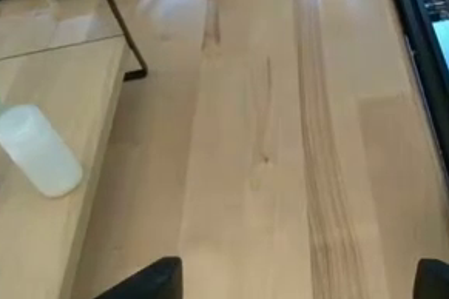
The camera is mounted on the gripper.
To pick up the bottle seen at x=27, y=136, how wide is it across? 3.2 cm or so.
What's the span of the bottle seen at x=27, y=136 along its longest direction? Around 6.5 cm long.
The bottle seen at x=27, y=136 — depth? Roughly 31.7 cm from the viewpoint.
